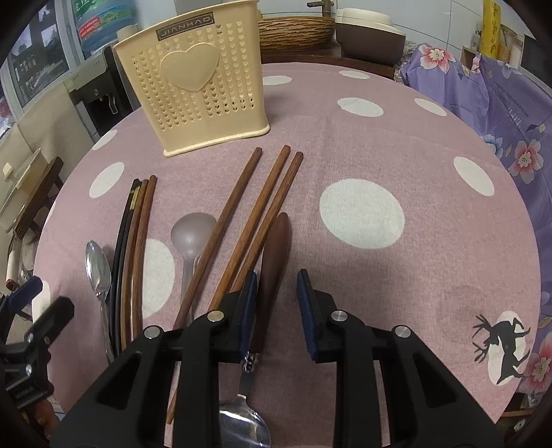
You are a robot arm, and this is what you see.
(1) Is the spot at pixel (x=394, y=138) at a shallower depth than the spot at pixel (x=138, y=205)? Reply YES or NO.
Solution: NO.
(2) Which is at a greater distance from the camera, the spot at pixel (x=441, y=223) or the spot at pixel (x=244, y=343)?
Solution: The spot at pixel (x=441, y=223).
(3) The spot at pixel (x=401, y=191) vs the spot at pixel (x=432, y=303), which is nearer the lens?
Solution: The spot at pixel (x=432, y=303).
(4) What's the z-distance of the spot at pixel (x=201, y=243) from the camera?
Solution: Around 15.0 centimeters.
